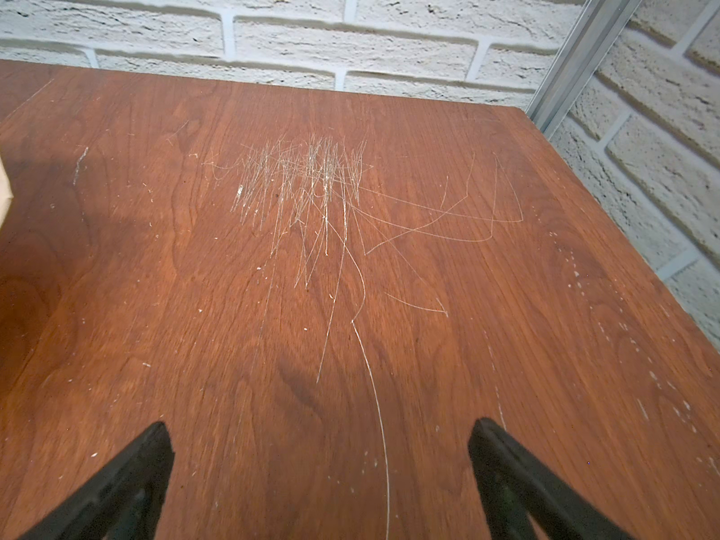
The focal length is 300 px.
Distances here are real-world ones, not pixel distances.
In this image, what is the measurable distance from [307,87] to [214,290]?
315 mm

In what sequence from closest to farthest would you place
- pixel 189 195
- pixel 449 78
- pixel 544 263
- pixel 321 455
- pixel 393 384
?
pixel 321 455 < pixel 393 384 < pixel 189 195 < pixel 544 263 < pixel 449 78

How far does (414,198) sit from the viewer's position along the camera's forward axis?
11.48 inches

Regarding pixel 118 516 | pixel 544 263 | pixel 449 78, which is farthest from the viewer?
pixel 449 78

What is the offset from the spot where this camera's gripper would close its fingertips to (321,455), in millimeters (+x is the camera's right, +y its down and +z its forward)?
(-7, 40, 61)

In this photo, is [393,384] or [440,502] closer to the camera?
[440,502]

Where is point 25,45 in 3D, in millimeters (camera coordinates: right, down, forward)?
(-407, -257, 312)

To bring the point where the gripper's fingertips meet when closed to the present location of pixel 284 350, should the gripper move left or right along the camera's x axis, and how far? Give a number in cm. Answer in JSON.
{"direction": "left", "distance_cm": 3.3}

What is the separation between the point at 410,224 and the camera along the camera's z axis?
26.9 centimetres

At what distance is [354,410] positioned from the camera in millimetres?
171

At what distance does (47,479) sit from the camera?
122 millimetres

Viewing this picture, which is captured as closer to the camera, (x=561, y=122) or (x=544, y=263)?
(x=544, y=263)

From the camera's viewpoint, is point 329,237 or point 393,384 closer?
point 393,384

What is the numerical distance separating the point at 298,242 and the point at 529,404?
0.18m

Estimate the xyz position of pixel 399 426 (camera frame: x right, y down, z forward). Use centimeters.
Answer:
(2.0, 8.0, 17.2)

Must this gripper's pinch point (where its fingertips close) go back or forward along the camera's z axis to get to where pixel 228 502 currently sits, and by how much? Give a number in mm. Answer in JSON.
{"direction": "forward", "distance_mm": 41}

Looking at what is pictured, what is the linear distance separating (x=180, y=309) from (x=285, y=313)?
2.64 inches

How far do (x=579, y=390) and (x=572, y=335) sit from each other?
0.04 metres

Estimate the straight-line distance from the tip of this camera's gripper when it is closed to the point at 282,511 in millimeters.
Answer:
75

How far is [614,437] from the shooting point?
0.20m

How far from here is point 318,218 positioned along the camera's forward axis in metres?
0.25

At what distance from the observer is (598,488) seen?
177mm

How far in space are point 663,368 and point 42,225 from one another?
445 mm

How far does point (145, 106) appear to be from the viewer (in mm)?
303

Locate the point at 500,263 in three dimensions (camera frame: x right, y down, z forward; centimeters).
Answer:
(11.1, -0.6, 26.2)

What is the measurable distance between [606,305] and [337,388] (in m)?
0.22

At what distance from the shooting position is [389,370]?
0.19 metres
